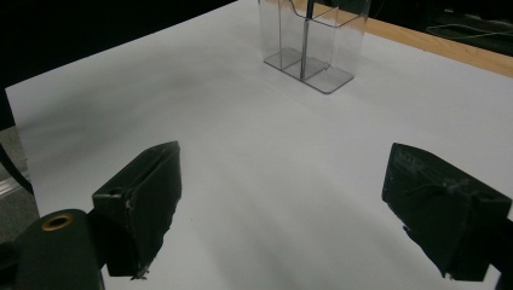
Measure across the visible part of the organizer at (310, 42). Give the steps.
True size ≈ 13.1 cm
Opposite edges: (263, 47), (359, 47)
Size in pixels = 359 - 263 = 96 px
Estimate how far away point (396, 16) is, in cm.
146.1
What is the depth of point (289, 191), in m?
0.239
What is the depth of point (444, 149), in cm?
25.5
